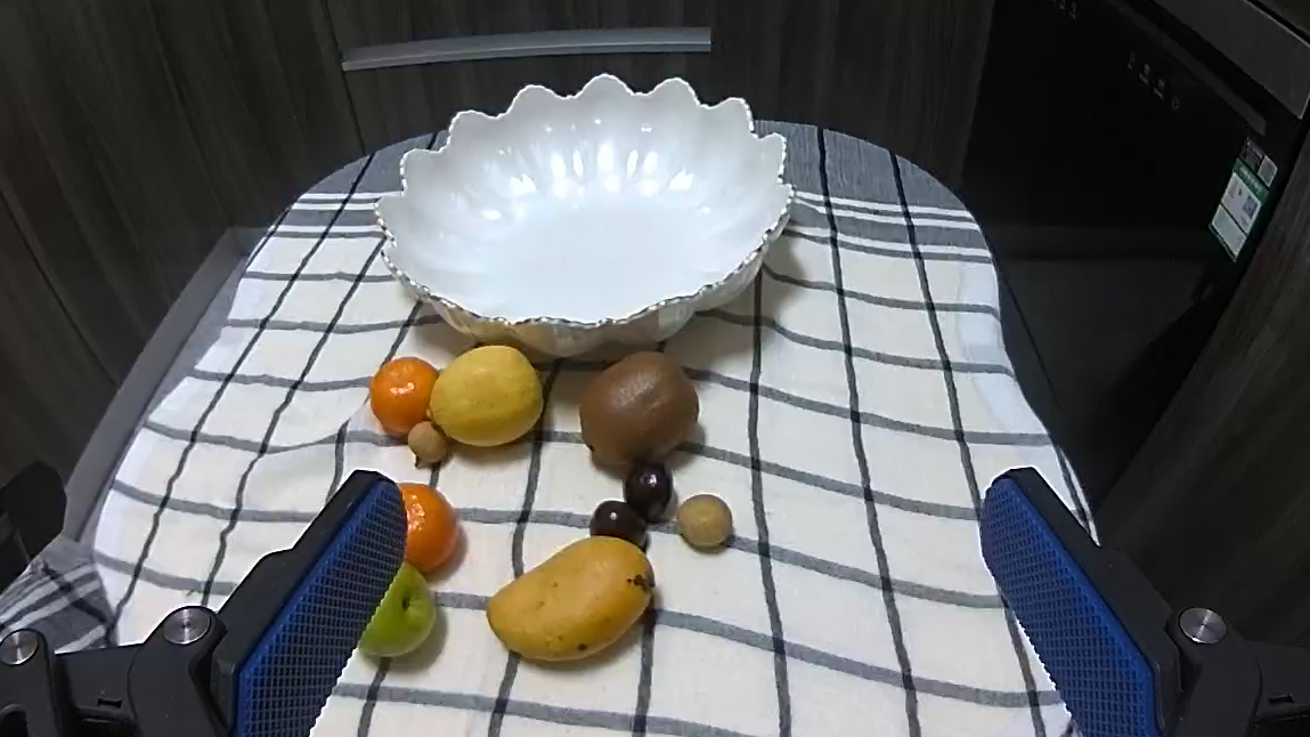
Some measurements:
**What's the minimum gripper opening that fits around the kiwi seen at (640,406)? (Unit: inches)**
2.5

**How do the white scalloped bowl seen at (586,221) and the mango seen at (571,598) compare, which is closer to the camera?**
mango

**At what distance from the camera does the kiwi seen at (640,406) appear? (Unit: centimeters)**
34.8

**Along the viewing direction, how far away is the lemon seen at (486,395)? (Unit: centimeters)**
35.2

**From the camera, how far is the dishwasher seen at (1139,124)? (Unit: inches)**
21.4

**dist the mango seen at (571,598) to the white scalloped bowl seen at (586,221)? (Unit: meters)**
0.311

